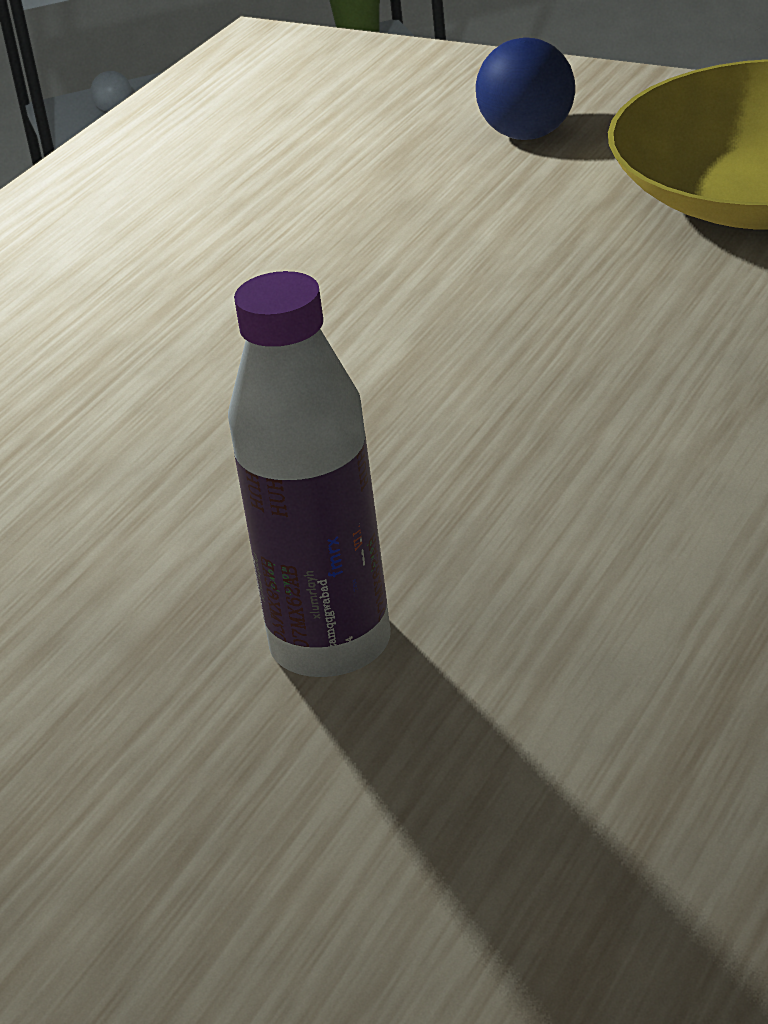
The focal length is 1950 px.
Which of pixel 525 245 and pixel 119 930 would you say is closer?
pixel 119 930

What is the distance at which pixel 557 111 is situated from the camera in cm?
109.1

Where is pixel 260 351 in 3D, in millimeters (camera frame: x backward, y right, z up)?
(-684, -43, 56)

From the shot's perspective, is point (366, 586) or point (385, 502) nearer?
point (366, 586)

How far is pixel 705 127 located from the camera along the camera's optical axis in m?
1.08

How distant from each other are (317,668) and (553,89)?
45.9 cm

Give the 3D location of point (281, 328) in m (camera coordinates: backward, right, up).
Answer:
(-0.673, -0.035, 0.063)

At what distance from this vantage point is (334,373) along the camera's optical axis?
694mm

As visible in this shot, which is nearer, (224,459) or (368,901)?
(368,901)

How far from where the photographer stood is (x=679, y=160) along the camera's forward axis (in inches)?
41.73

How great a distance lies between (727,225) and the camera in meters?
0.99

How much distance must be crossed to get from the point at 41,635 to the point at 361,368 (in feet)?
0.74

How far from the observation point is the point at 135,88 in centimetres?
273.6

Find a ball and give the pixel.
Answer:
(525, 88)

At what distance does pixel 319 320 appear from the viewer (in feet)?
2.24

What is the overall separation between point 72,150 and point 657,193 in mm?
378

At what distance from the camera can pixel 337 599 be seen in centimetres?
73.3

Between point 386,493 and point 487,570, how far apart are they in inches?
2.88
